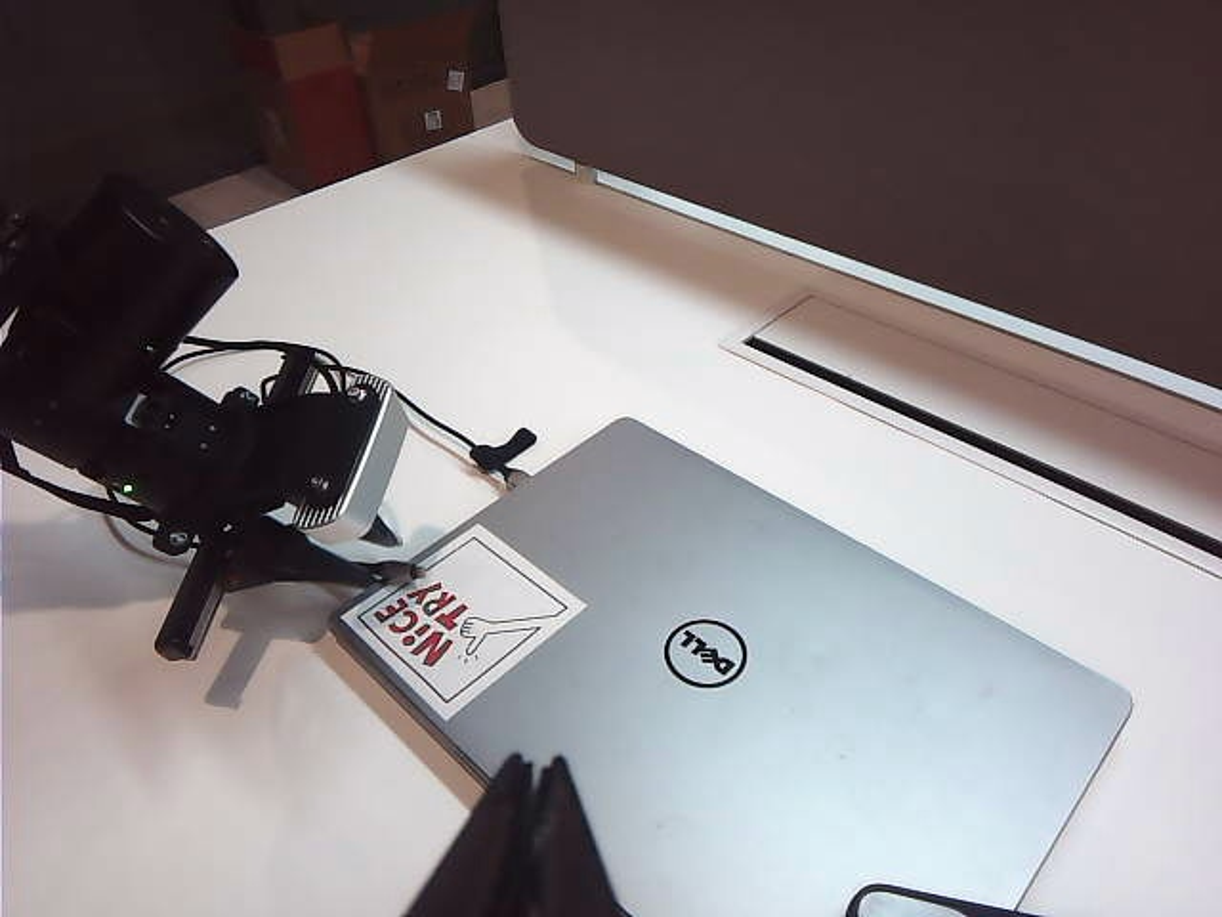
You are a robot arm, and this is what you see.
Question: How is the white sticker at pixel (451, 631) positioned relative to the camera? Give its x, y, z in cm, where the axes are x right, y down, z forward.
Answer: (-8.6, 8.9, 44.0)

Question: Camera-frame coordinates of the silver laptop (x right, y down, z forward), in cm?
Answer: (7.5, 12.1, 39.6)

